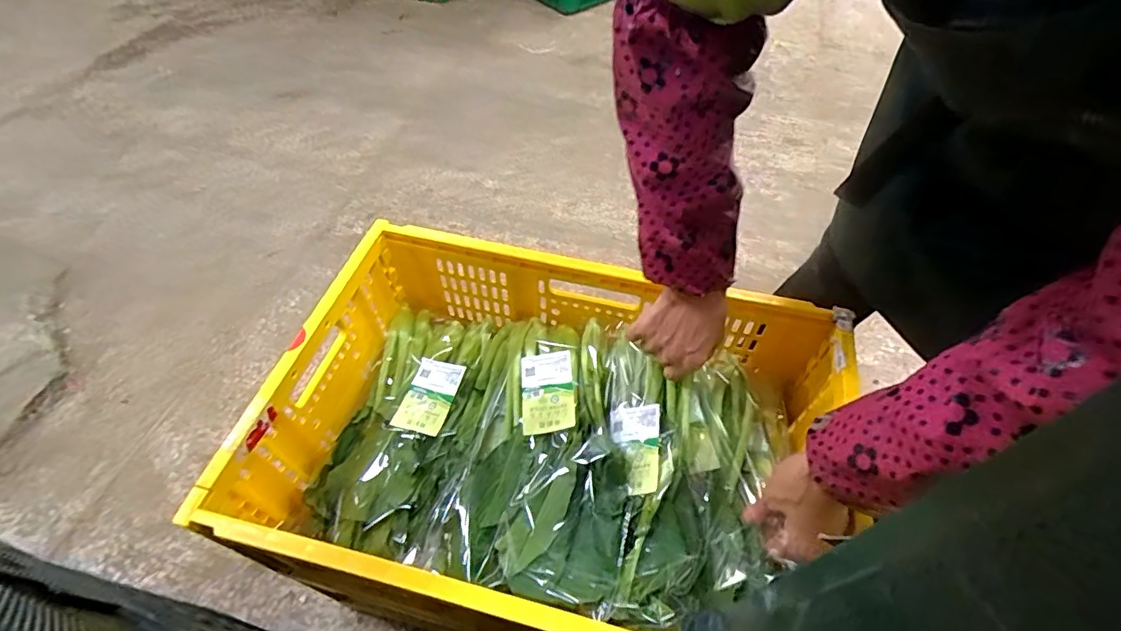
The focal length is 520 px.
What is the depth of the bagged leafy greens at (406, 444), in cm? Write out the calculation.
Edges: (448, 319), (344, 547)
Real size ≈ 31.1 cm
Apparent size = √((448 - 344)² + (547 - 319)²) = 251 px
Distance = focal length × real size / apparent size = 520 × 31.1 / 251 = 64.4 cm
